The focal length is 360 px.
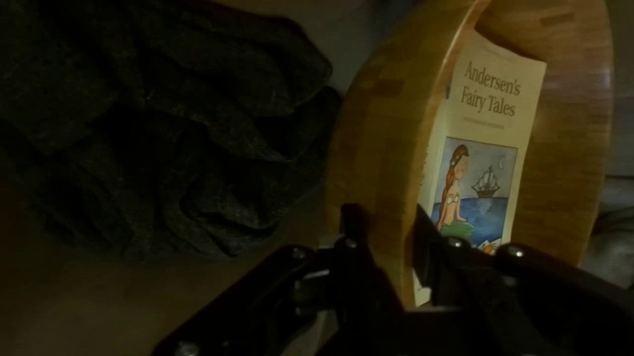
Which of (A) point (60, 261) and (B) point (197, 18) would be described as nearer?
(B) point (197, 18)

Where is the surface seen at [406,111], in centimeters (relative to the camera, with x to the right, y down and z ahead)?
(3.8, -3.0, 15.8)

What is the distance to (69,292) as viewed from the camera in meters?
0.473

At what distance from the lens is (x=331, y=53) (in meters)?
0.474

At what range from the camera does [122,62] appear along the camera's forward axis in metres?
0.377

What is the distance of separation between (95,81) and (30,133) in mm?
86

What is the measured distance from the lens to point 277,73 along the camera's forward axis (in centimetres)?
40.6

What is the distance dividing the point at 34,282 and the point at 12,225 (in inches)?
3.05

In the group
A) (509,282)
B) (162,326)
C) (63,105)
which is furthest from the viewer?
(162,326)

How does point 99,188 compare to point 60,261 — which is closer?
point 99,188

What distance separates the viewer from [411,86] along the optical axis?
16.0cm

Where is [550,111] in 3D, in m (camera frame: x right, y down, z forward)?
(0.208, -0.062, 0.329)

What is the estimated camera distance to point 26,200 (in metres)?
0.399

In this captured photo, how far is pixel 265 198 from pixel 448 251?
13.52 inches

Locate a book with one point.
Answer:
(483,128)

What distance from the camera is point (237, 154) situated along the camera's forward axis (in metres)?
0.433

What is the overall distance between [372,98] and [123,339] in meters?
0.506

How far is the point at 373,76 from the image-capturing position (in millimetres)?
184
